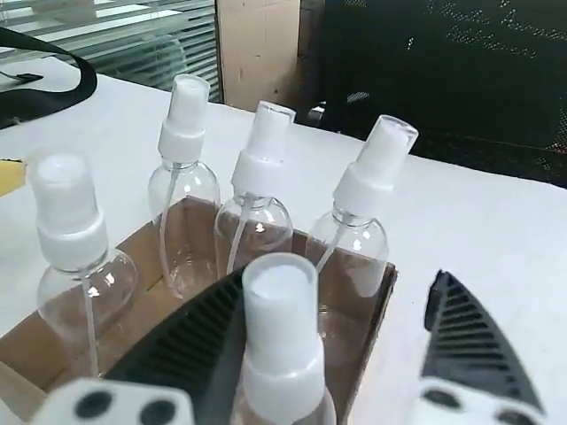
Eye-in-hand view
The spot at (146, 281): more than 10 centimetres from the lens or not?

yes

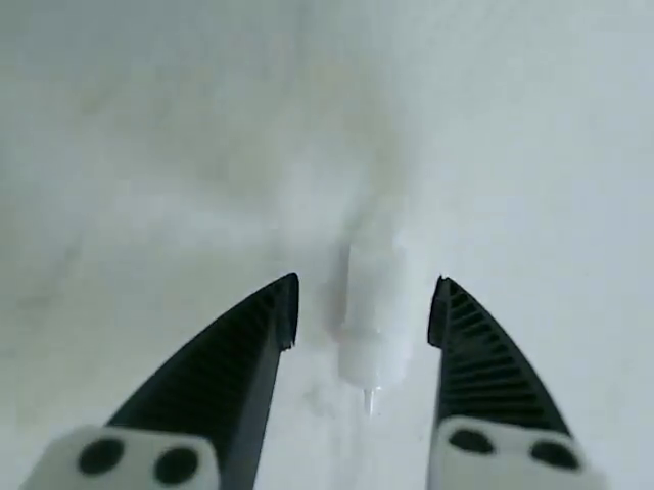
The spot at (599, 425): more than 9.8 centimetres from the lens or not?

yes

